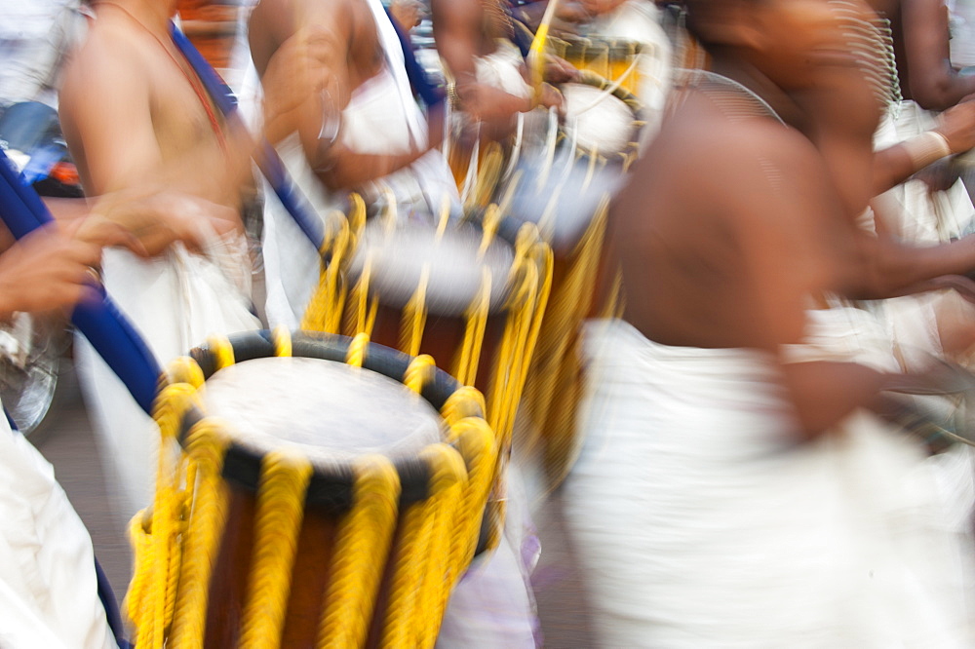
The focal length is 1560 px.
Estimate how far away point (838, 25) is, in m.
1.304
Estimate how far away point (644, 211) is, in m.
1.374
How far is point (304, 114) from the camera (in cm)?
183.9
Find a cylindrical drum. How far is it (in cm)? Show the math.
Position in the image: (308, 495)
Endpoints: (136, 568), (487, 425)
Apparent span = √((487 − 136)² + (568 − 425)²) = 379 px
Physical span ≈ 31.0 cm
Depth = focal length × physical span ÷ apparent span = 1560 × 31.0 ÷ 379 = 127.6 cm
